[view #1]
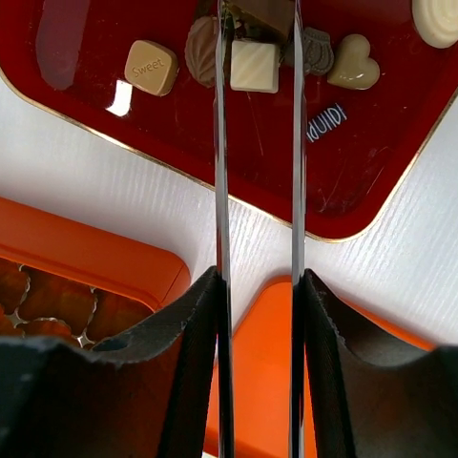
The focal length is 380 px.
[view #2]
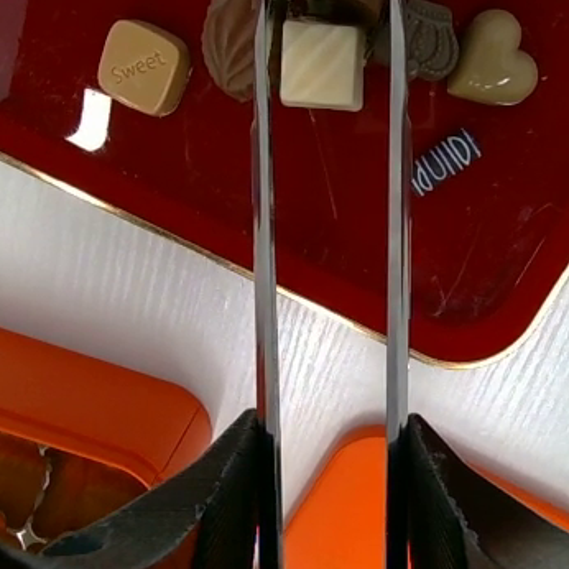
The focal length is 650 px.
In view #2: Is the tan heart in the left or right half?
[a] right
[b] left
a
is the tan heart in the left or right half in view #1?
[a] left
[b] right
b
